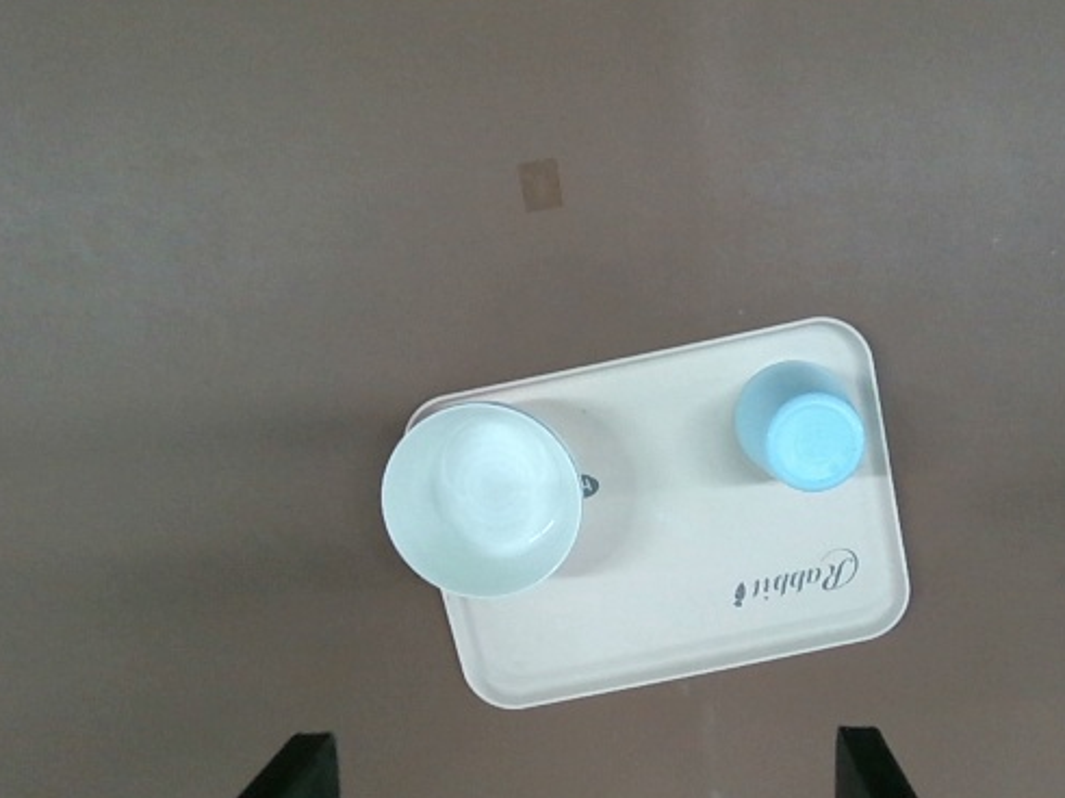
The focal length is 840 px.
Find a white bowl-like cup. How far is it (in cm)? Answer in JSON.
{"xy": [480, 482], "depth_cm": 54.1}
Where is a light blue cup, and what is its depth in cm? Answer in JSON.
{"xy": [799, 428], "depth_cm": 46.4}
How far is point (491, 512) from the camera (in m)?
0.544
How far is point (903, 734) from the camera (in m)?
0.589
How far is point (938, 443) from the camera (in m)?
0.555
